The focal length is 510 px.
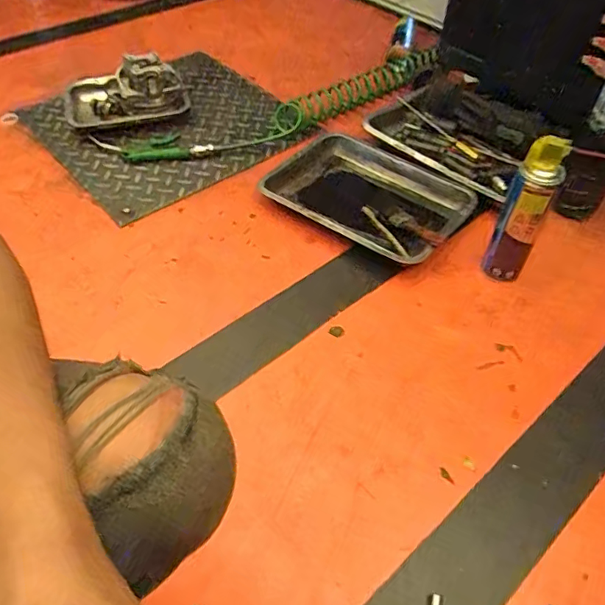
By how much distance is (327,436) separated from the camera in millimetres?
667

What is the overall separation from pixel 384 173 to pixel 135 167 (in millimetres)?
518

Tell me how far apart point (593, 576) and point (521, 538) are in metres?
0.08

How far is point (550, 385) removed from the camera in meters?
0.71

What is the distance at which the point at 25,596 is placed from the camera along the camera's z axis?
150mm

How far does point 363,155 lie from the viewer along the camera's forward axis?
1.06m

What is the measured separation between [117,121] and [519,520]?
1.11 meters

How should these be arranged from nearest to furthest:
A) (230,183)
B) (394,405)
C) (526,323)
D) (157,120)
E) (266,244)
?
(394,405) < (526,323) < (266,244) < (230,183) < (157,120)

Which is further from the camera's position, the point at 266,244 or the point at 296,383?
the point at 266,244

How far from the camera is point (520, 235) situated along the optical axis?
81.3cm

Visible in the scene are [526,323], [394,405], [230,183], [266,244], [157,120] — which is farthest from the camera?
[157,120]

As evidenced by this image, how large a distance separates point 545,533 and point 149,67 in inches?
45.71

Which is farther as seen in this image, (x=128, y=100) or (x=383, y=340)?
(x=128, y=100)

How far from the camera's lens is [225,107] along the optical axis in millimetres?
1215

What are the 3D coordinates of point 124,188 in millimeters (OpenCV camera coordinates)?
(-356, -228, 1022)

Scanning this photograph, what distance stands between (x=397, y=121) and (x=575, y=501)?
0.89 meters

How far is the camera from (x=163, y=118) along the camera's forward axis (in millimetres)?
1143

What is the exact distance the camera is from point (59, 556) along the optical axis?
0.525ft

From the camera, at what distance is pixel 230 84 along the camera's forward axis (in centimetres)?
132.4

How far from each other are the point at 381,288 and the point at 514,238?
0.753 ft

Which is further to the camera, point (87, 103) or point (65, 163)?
point (87, 103)

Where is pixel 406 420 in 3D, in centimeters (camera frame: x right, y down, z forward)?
(14.3, 16.2, 69.2)

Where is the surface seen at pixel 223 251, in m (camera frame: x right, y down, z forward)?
(-0.144, -0.093, 0.925)
